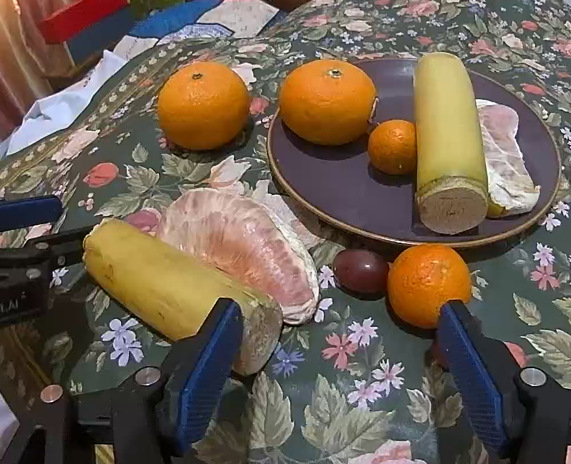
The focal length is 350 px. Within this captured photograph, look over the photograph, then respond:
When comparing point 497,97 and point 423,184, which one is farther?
point 497,97

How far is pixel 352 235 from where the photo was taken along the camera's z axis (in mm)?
181

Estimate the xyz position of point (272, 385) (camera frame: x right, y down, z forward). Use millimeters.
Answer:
(-7, 62, 135)

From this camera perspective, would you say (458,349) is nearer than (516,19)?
Yes

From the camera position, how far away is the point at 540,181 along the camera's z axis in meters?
0.17

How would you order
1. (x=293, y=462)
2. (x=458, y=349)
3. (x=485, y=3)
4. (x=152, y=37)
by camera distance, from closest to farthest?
(x=458, y=349) → (x=293, y=462) → (x=485, y=3) → (x=152, y=37)

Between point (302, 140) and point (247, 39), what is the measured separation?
22.6cm

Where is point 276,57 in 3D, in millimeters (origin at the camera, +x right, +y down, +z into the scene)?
(-13, -171, 321)

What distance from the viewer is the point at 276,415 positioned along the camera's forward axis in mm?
126

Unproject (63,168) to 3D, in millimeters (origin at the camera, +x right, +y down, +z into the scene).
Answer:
(-199, -52, 267)

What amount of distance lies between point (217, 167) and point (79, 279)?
0.377 ft

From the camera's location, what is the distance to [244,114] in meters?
0.23

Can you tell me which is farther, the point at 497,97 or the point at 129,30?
the point at 129,30

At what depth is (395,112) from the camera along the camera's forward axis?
0.24 metres

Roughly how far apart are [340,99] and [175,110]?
0.11m

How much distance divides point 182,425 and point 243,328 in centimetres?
5.1

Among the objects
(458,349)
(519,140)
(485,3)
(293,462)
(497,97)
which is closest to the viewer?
(458,349)

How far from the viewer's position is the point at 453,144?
0.486 feet

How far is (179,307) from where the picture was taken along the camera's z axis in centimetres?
13.1

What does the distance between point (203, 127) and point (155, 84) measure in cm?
19.7

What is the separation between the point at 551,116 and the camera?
21.5cm

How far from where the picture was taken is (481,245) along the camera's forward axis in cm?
14.9

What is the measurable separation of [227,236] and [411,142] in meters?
0.11
